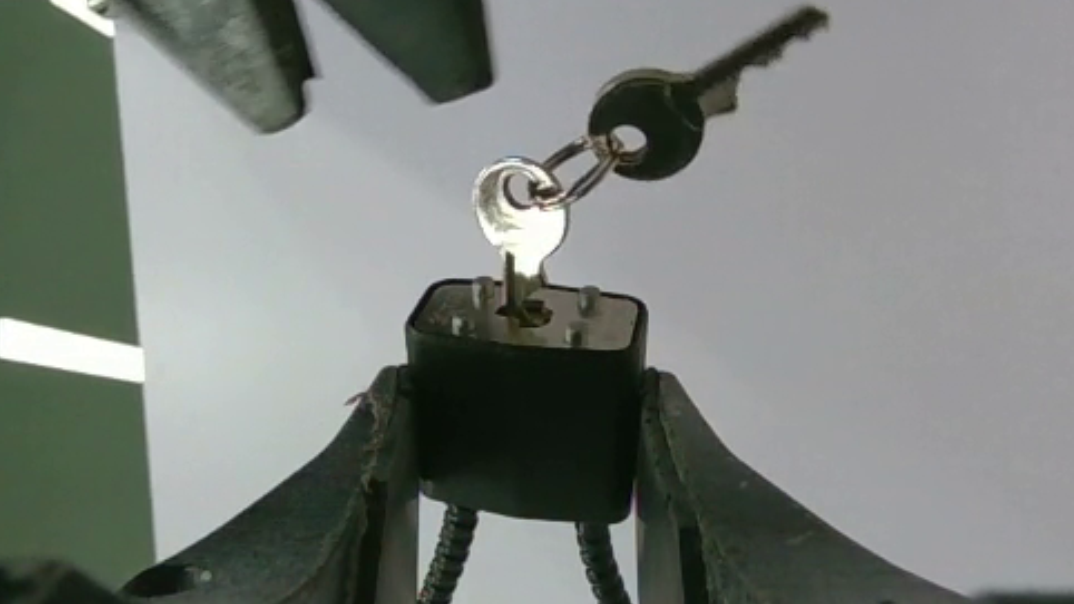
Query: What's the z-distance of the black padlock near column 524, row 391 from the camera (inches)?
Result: about 5.2 inches
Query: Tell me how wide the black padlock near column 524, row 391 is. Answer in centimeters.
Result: about 3.2 centimeters
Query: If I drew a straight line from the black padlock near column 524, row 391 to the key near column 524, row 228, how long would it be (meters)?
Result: about 0.022 meters
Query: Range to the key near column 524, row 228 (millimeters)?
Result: about 130 millimeters
